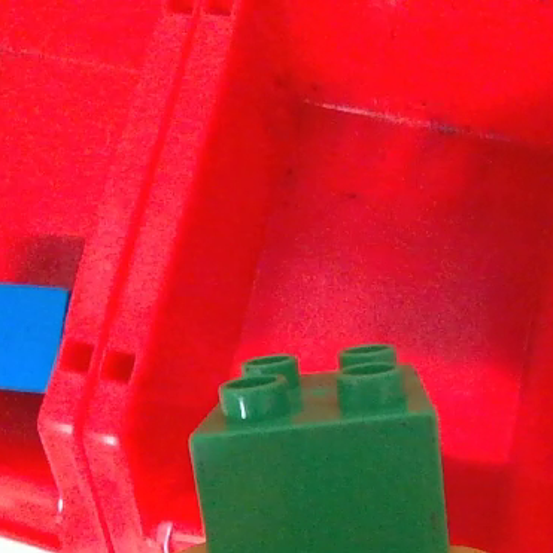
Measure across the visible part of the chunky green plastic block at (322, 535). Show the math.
Physical size ≈ 3.0 cm
Edge pixels: (208, 547), (446, 524)
Size in pixels = √((446 - 208)² + (547 - 524)²) = 239 px
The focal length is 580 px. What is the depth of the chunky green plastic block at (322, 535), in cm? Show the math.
Depth = focal length · physical size / size in pixels = 580 · 3.0 / 239 = 7.3 cm
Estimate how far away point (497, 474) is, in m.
0.192
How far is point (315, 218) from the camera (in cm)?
20.7
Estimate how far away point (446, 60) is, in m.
0.175
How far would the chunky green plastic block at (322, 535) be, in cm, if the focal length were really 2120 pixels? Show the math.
Depth = focal length · physical size / size in pixels = 2120 · 3.0 / 239 = 26.6 cm
